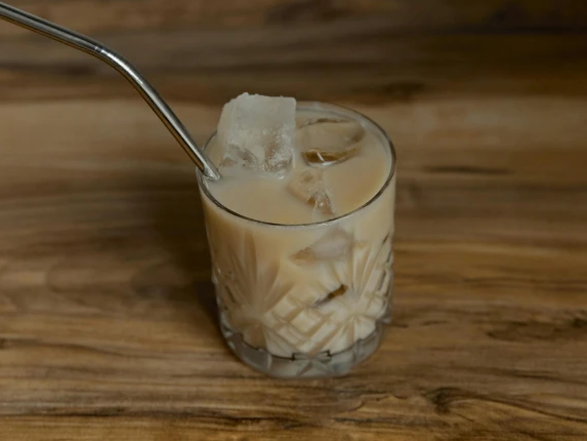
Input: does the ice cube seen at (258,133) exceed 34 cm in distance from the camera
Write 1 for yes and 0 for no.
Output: 1
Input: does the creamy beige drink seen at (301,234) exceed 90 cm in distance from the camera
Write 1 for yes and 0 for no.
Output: 0
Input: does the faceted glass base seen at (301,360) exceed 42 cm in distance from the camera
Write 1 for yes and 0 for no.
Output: 1
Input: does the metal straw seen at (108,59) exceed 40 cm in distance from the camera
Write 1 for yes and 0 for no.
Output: 1
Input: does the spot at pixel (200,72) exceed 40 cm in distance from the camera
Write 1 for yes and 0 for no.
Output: 1
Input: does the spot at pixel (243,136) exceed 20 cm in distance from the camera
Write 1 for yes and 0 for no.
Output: 1
